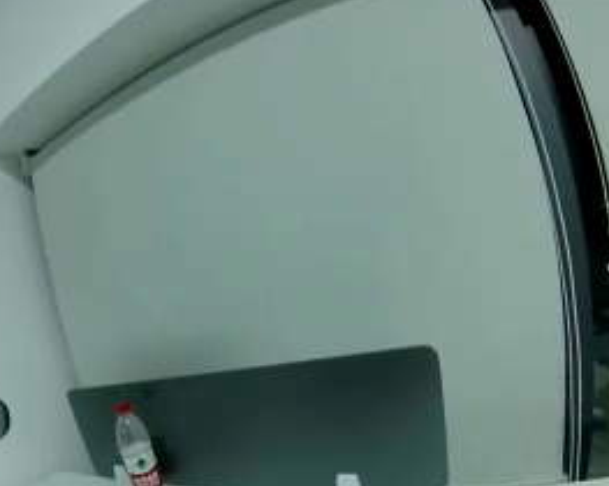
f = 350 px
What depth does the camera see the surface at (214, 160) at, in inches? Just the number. 31.2
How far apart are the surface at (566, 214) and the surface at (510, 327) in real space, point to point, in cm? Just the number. 23.8
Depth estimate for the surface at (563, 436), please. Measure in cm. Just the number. 55.5
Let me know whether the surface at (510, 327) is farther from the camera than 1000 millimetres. no
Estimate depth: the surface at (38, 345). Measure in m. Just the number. 0.843
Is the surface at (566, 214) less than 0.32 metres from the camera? no
